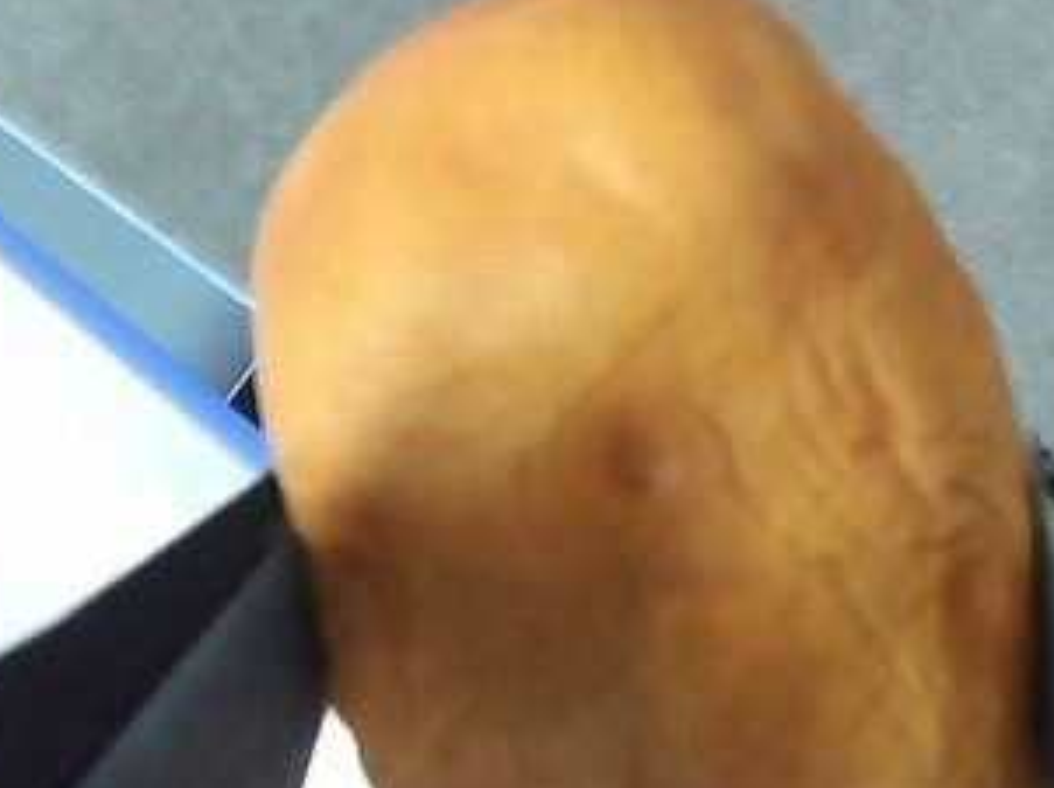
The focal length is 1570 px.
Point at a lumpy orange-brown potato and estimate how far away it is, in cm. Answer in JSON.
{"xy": [660, 485], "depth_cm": 10.1}
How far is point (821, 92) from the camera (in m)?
0.116
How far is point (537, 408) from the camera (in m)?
0.102
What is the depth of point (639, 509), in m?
0.101
